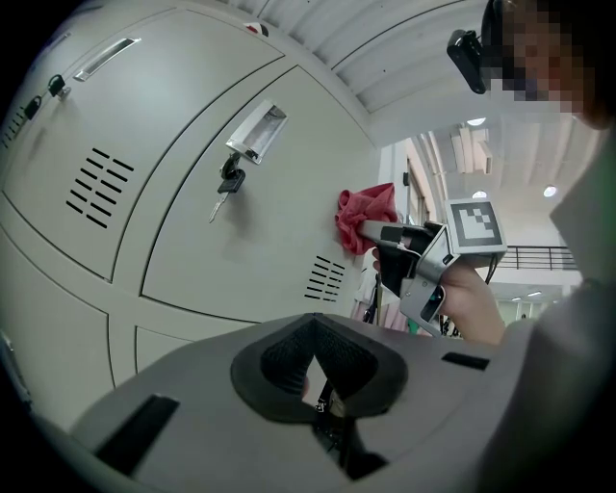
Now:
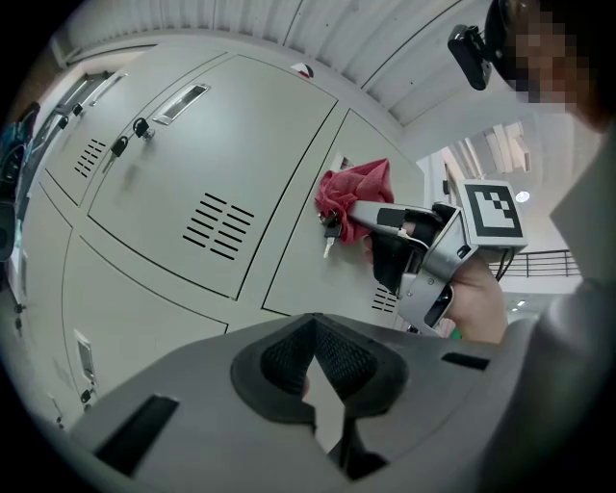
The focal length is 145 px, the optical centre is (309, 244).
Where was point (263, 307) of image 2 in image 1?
[141, 294]
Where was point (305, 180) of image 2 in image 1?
[211, 124]
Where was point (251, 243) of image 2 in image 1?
[126, 204]
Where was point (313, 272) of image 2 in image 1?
[208, 247]
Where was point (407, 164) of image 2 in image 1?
[363, 133]
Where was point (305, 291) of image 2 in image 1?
[197, 273]
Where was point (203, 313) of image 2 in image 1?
[85, 298]
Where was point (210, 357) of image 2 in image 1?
on the gripper
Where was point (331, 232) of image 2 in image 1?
[227, 185]
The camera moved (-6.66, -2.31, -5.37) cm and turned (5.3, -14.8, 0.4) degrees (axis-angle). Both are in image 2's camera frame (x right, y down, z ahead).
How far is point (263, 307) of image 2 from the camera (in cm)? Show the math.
In image 1: (141, 294)
Lens distortion: too large to triangulate
Depth by eye ≈ 16.7 cm
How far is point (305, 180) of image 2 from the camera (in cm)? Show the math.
In image 1: (211, 124)
Lens distortion: too large to triangulate
Depth by eye ≈ 19.9 cm
